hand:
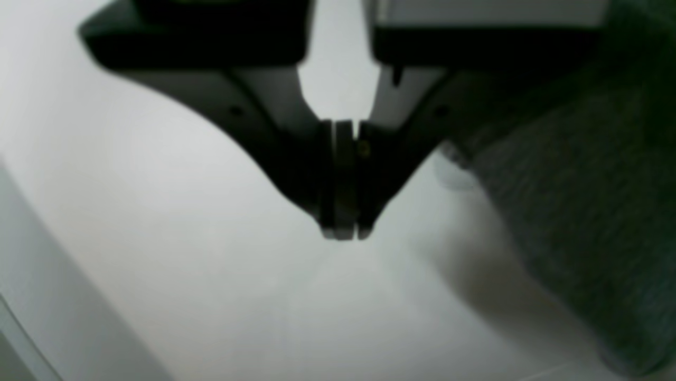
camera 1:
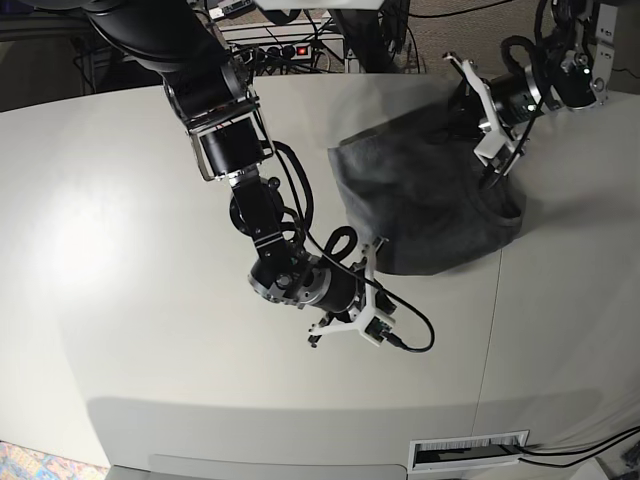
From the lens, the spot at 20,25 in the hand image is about 10.6 inches away.
